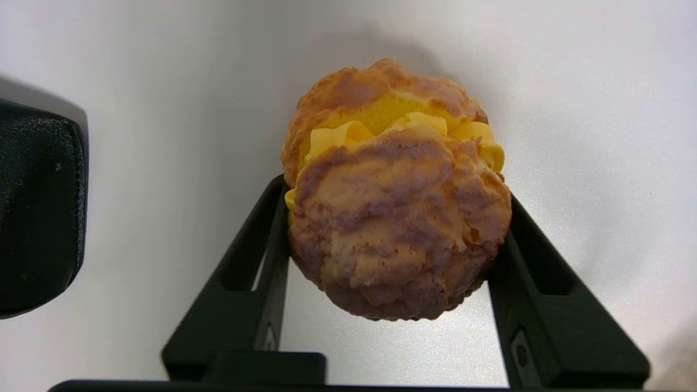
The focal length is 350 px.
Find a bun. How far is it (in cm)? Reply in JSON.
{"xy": [398, 218], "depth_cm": 8.7}
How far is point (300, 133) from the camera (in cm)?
10.5
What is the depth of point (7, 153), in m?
0.121
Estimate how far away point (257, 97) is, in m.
0.135
